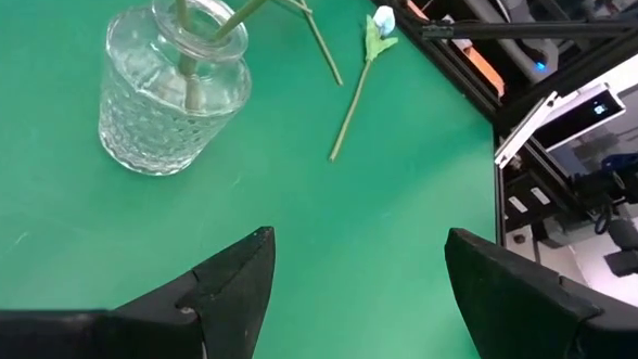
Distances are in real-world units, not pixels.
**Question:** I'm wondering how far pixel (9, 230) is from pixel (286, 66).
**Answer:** approx. 26.6 centimetres

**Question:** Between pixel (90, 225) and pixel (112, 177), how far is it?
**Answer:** approx. 3.2 centimetres

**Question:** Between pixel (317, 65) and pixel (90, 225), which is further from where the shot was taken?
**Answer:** pixel (317, 65)

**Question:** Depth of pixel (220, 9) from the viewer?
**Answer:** approx. 16.2 centimetres

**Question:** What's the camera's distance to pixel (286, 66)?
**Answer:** approx. 36.1 centimetres

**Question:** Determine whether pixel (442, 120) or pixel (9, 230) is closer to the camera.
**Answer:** pixel (9, 230)

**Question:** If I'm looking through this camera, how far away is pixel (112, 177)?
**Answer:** approx. 20.7 centimetres

